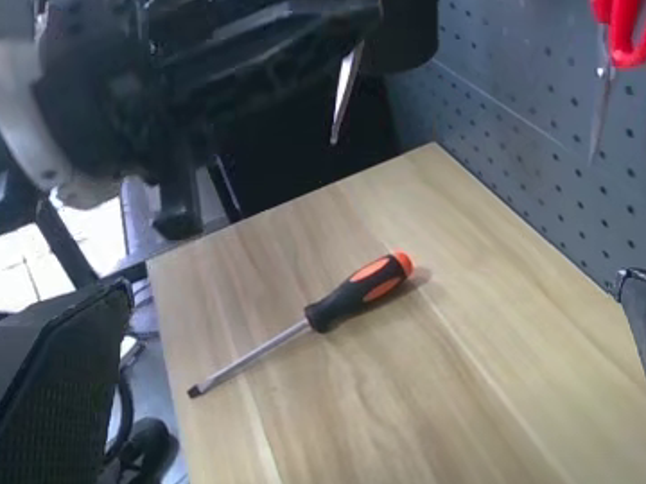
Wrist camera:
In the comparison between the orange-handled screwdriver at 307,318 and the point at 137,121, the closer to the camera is the point at 137,121.
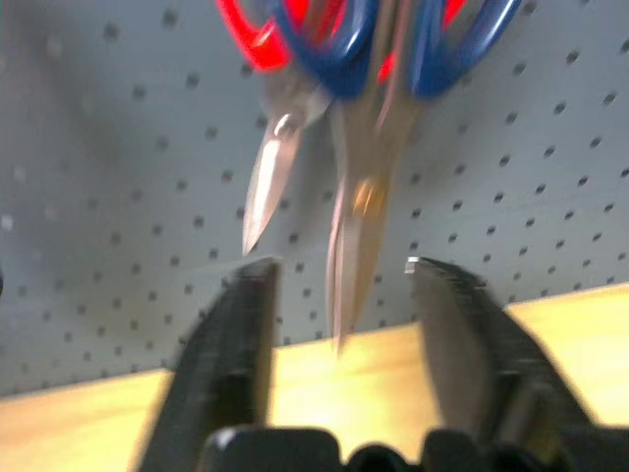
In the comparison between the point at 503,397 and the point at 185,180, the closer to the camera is the point at 503,397.
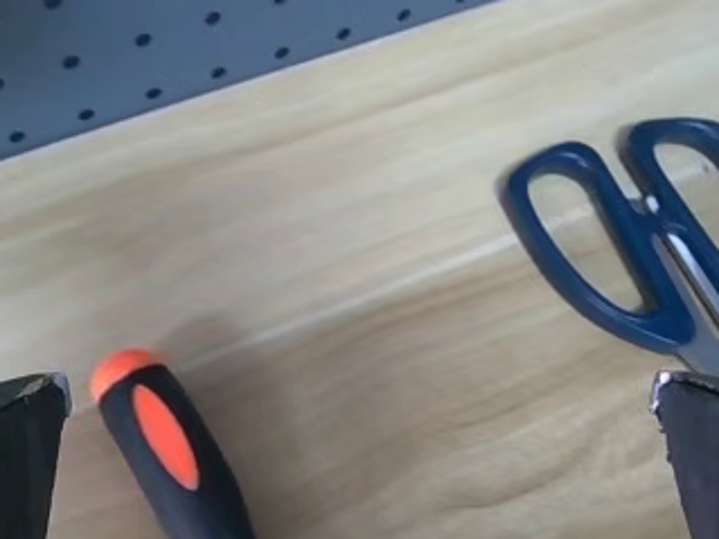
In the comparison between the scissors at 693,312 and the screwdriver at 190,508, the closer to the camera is the screwdriver.
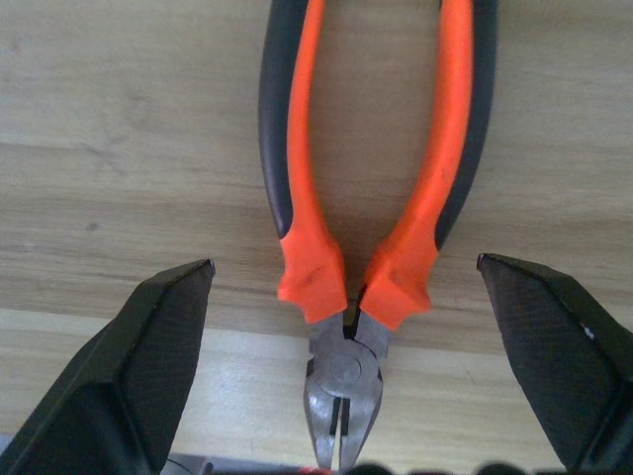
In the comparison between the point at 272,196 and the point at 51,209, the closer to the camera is the point at 272,196.
